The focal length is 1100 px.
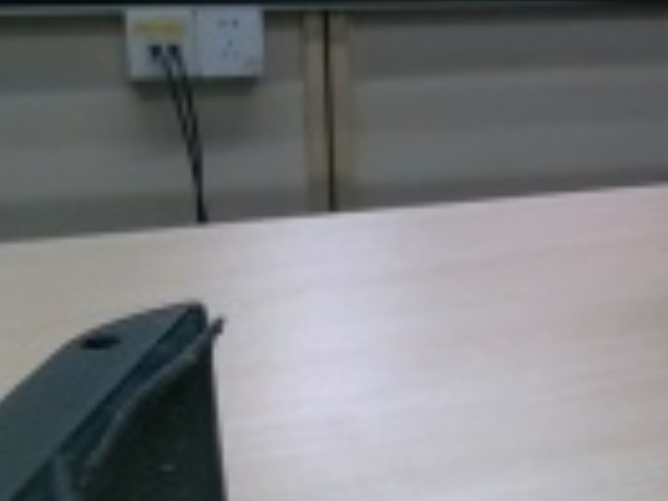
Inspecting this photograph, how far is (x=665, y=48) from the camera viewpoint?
1663 mm

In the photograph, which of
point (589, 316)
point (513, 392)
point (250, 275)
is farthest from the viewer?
point (250, 275)

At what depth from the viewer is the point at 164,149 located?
149.2 cm

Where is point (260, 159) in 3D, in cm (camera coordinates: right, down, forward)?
(-9.2, -12.2, 153.7)

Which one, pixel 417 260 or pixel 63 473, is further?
pixel 417 260

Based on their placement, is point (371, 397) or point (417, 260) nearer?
point (371, 397)

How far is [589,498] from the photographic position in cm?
26.8

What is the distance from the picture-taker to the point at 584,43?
162.7cm

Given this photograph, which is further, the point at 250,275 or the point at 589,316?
the point at 250,275

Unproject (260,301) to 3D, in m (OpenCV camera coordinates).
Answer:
(-0.026, 0.019, 0.428)

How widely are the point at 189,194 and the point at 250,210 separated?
0.282ft

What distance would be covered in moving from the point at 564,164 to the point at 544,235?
121.2cm

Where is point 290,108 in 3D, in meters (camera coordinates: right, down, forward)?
(-0.051, -0.191, 1.531)

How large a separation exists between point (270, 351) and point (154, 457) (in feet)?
0.955

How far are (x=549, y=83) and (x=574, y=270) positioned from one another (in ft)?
4.045

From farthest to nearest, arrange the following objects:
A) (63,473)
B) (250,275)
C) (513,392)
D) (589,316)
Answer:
(250,275), (589,316), (513,392), (63,473)

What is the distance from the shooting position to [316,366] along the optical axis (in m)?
0.362

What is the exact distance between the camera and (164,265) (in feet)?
1.559

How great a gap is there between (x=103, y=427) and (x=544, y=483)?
0.703 feet

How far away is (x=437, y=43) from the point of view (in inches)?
61.85

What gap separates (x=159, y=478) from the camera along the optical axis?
0.088m

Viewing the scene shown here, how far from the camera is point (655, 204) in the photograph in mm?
547

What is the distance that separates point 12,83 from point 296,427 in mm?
1196
